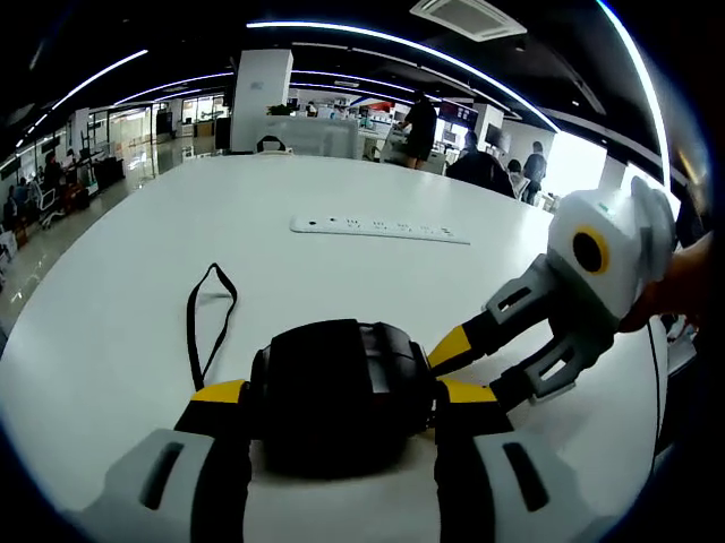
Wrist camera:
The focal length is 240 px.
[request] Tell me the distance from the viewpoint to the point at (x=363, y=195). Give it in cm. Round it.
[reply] Roughly 48 cm from the viewpoint.
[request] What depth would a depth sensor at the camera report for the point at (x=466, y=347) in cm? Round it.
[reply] About 14 cm from the camera.
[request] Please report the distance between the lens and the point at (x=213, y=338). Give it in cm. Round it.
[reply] It's roughly 16 cm from the lens.
